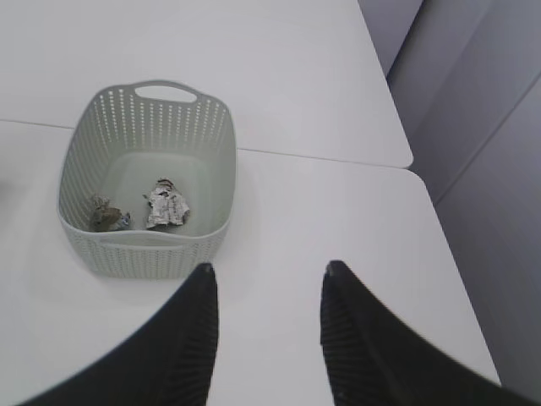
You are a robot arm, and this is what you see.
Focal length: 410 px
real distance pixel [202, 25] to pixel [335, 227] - 48.0 cm
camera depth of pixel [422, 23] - 112.5 cm
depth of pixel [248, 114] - 62.9 cm
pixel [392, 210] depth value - 55.6 cm
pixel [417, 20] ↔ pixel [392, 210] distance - 81.7 cm
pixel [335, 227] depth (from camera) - 51.5 cm
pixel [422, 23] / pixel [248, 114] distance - 74.0 cm
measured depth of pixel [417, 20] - 116.1 cm
